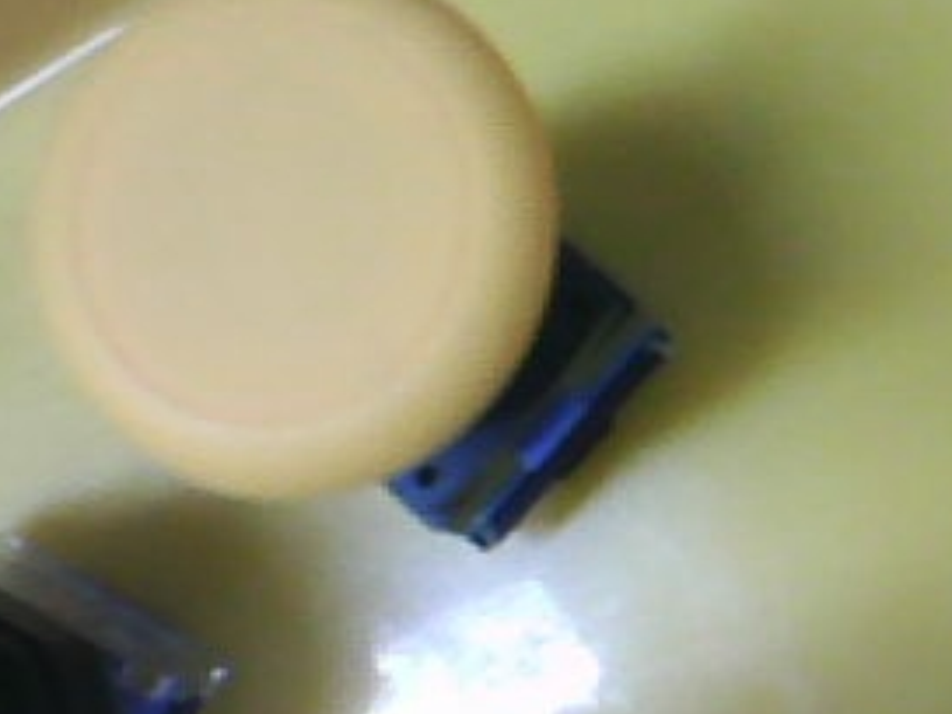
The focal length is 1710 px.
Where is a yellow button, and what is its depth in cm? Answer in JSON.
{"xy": [299, 211], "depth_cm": 12.5}
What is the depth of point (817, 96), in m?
0.192
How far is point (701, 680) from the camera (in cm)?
19.1
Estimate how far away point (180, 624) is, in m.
0.200
